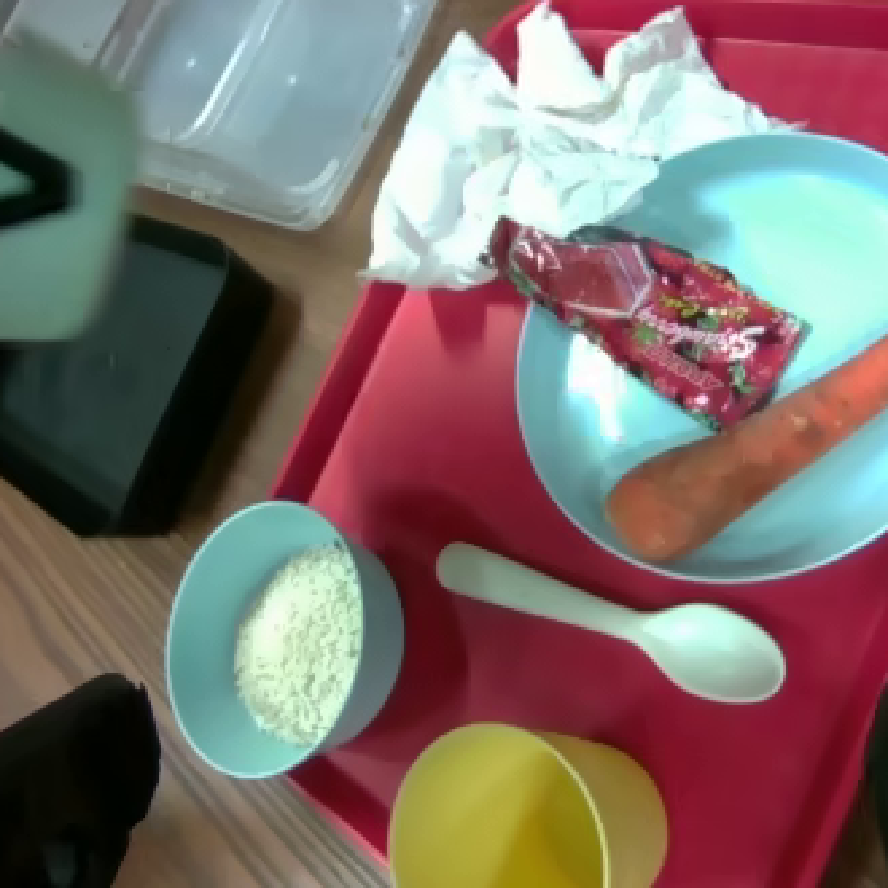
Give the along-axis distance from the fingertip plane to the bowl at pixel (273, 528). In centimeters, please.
Roughly 28.0 centimeters.
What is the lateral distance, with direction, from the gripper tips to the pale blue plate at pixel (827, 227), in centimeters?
Maybe 12.7 centimeters to the right.
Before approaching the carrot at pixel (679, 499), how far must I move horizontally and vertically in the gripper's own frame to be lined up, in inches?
Move 2.4 inches to the right and 3.5 inches down.
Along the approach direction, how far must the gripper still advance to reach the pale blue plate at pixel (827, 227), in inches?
Approx. 10.9 inches.
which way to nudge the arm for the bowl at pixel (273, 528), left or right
Left, no doubt.
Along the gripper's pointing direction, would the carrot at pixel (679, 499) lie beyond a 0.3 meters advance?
no
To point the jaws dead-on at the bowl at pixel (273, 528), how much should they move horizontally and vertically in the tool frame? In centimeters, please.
In the gripper frame, pointing the fingers straight at the bowl at pixel (273, 528) calls for a shift of 11.3 centimeters to the left and 15.7 centimeters down.
